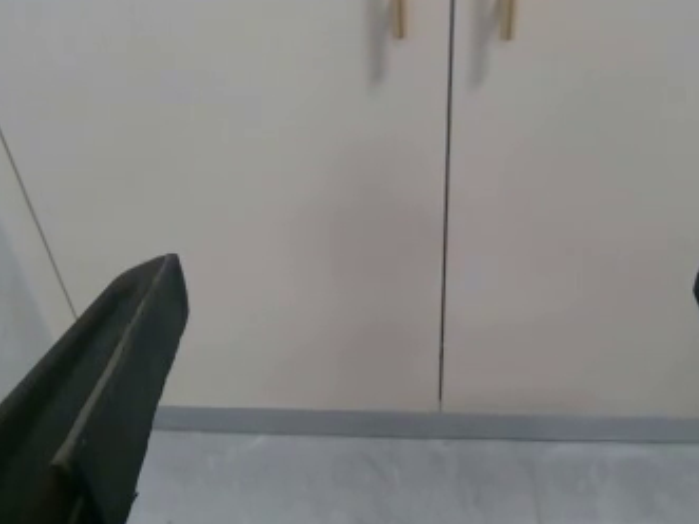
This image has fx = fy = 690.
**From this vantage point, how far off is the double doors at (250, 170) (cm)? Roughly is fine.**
63 centimetres

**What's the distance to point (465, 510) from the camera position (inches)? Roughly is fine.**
33 inches

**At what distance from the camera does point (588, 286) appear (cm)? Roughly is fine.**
69 centimetres

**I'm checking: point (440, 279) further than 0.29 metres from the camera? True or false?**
true

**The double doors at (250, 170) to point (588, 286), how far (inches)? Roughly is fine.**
14 inches

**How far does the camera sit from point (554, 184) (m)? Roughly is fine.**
0.62 metres

